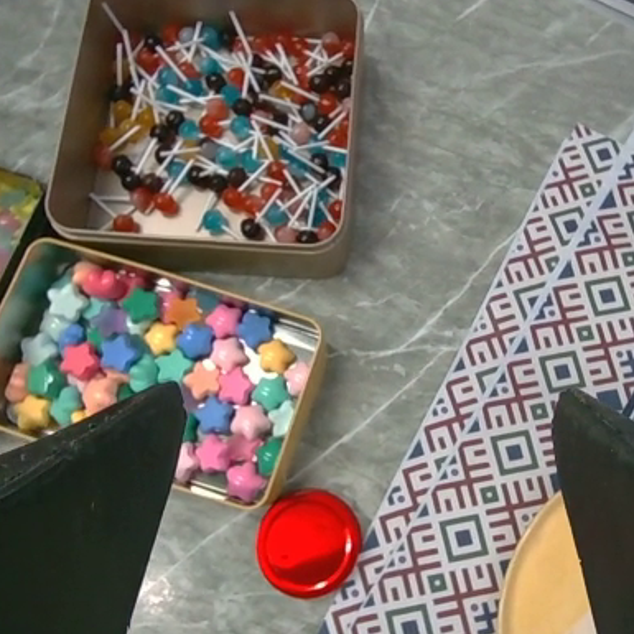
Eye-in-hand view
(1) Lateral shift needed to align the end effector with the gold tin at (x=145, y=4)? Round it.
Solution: Left: 17 cm.
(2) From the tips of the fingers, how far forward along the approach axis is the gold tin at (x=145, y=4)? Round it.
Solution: 37 cm.
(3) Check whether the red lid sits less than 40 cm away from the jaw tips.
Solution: Yep.
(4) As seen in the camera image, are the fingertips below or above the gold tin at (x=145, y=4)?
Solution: Below.
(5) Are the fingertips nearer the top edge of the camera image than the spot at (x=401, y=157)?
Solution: Nope.
